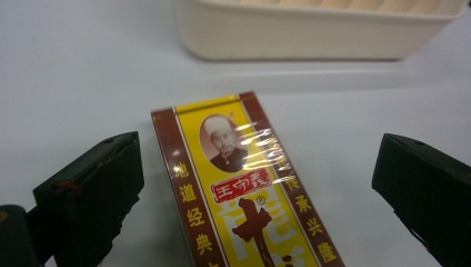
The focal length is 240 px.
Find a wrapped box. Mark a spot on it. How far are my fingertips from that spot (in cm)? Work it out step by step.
Where the fingertips would meet: at (256, 149), depth ~ 11.4 cm
Wrapped box: at (244, 189), depth ~ 10.9 cm
Ahead = object depth - fingertip depth = 10.9 - 11.4 = -0.5 cm
Right of the fingertips ~ -0.5 cm
Down from the fingertips ~ 1.8 cm
Distance = sqrt(ahead**2 + right**2 + down**2) = sqrt((-0.5)**2 + (-0.5)**2 + 1.8**2) = 1.9 cm
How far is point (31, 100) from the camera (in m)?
0.138
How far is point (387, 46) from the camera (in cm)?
19.8
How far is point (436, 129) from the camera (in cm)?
19.0
